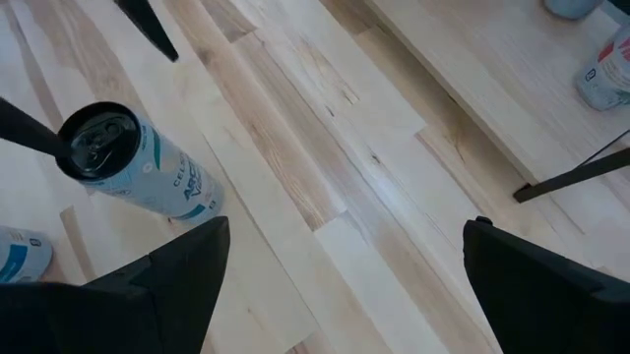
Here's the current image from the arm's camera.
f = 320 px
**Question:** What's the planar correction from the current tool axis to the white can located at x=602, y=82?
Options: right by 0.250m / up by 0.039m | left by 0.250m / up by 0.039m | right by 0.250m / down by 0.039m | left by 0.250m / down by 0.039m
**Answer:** right by 0.250m / up by 0.039m

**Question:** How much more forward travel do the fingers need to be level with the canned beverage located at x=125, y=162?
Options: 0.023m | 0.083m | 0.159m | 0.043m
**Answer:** 0.083m

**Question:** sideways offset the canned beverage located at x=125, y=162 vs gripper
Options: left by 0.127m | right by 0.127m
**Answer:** left by 0.127m

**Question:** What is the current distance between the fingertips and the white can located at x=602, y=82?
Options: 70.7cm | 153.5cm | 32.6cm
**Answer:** 32.6cm

